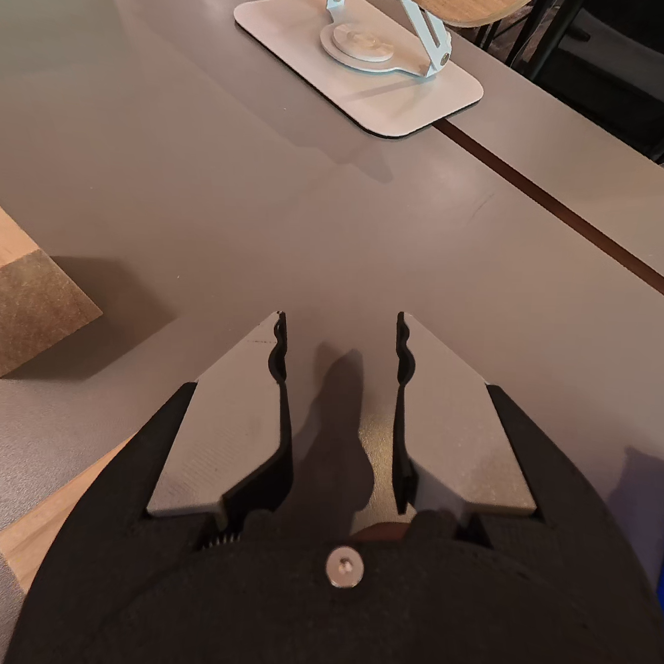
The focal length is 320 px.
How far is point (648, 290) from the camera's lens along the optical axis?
24.2 centimetres

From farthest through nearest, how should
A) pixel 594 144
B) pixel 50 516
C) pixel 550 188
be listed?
pixel 594 144
pixel 550 188
pixel 50 516

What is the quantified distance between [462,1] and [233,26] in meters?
0.25

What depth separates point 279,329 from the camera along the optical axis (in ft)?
0.40

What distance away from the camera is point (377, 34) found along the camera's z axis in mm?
342

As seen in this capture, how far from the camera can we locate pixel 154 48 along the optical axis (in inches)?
11.47

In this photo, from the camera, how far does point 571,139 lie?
0.33 m

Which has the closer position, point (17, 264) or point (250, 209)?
point (17, 264)

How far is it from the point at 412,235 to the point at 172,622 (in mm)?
233

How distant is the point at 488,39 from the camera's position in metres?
1.58

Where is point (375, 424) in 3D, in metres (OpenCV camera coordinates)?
(0.023, 0.049, 0.167)

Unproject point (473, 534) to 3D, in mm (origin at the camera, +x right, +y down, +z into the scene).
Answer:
(27, 39, 60)

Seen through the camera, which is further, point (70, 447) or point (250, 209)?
point (250, 209)

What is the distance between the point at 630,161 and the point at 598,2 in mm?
975

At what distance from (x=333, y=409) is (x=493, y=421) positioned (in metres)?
0.10

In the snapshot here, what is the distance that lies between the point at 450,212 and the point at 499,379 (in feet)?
0.45

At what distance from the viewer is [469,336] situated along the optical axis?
0.657ft

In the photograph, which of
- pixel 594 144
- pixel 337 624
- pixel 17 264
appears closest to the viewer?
pixel 337 624

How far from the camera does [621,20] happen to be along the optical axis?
0.85 meters

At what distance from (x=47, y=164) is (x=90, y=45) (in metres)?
0.14

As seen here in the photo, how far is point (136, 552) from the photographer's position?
0.05 m

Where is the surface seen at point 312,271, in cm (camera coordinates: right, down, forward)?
(-1.1, -3.7, 20.7)
